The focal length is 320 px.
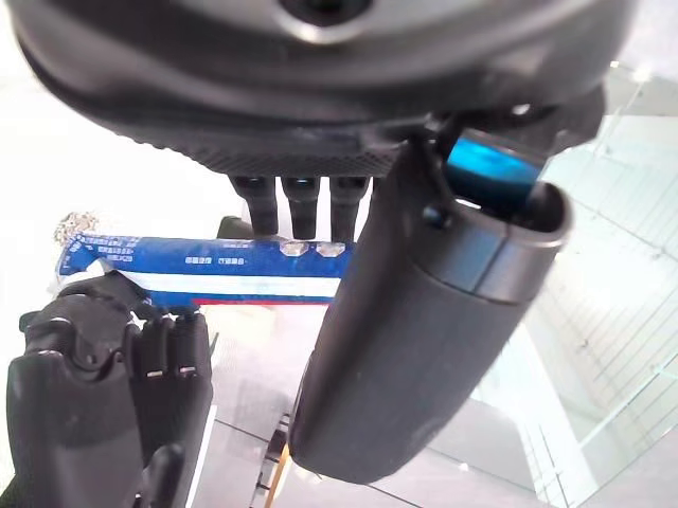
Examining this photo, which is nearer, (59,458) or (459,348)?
(459,348)

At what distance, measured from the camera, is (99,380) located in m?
0.114

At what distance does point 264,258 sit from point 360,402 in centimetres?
8.2

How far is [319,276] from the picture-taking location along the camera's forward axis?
5.08 inches

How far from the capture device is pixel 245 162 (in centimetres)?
7.4

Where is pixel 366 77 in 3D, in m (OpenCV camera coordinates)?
(0.003, -0.025, 0.043)

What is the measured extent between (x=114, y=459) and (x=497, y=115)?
15.5cm

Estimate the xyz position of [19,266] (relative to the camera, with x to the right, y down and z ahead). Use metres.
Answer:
(-0.365, 0.002, 0.365)

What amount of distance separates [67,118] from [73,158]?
54mm

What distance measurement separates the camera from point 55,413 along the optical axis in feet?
0.333

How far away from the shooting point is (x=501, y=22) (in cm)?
3.8

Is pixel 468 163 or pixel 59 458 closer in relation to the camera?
pixel 468 163

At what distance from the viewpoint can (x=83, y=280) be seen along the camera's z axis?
5.16 inches

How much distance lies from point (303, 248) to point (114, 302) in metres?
0.079

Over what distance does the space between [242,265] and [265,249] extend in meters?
0.011

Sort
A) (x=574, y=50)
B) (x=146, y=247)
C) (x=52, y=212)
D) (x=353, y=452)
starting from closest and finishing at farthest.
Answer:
(x=574, y=50) < (x=353, y=452) < (x=146, y=247) < (x=52, y=212)

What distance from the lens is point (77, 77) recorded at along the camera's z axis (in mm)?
46

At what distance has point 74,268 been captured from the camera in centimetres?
13.5

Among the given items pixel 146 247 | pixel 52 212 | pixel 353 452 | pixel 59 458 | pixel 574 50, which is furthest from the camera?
pixel 52 212

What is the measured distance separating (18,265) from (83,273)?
0.343 meters

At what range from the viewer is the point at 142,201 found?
443 millimetres

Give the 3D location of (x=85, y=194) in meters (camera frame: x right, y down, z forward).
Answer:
(-0.318, -0.087, 0.403)
